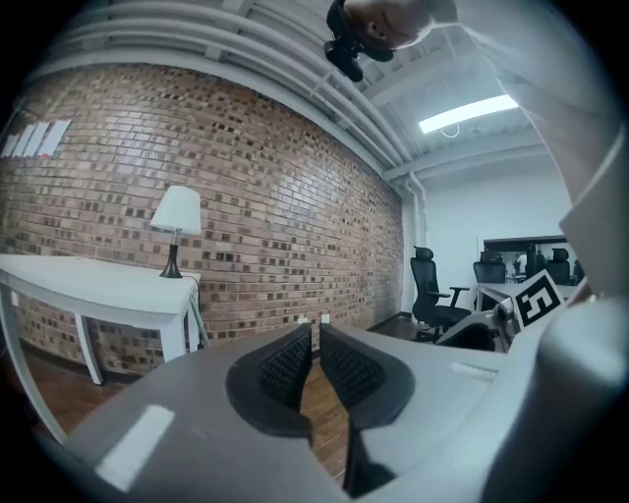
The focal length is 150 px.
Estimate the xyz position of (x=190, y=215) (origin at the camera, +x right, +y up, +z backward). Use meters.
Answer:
(-0.484, 0.137, -0.478)

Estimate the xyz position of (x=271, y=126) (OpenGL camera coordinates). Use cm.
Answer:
(-35.3, 106.3, -102.3)

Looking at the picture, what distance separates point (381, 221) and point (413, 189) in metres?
1.014

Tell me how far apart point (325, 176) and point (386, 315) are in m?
2.148

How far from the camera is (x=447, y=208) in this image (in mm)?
1936

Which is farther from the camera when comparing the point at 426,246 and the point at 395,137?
the point at 426,246

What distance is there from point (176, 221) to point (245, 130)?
0.932m

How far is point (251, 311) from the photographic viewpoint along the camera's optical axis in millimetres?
894

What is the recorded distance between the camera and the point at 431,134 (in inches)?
63.35

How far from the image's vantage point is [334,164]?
147.4cm

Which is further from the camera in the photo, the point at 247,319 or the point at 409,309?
the point at 409,309

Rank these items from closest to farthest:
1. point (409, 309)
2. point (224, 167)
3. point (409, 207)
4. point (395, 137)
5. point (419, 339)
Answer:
point (224, 167) → point (419, 339) → point (395, 137) → point (409, 309) → point (409, 207)

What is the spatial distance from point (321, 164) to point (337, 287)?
1.228 meters

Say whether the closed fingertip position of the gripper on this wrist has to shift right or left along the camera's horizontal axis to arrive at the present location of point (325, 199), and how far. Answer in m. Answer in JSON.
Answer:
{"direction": "right", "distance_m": 0.112}

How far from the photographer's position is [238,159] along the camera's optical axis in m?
0.871

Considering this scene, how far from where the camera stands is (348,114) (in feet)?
4.484

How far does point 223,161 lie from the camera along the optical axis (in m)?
0.809

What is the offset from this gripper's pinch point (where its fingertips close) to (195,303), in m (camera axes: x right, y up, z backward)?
(-0.426, -0.134, -0.318)

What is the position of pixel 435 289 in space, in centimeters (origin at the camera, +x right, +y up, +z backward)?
(145.4, -46.4, -143.2)

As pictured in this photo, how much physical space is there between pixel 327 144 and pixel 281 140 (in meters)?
0.601

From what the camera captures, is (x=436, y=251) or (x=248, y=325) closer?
(x=248, y=325)

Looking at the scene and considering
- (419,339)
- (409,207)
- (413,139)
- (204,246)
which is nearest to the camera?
(204,246)

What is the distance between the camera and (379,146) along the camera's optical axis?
72.52 inches

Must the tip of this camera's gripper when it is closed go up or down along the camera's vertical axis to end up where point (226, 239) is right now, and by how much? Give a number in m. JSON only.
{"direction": "up", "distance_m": 0.121}

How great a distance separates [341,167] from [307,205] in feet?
2.473

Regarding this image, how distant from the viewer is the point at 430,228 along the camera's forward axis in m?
2.127

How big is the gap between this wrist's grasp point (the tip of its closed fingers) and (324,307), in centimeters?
127.1
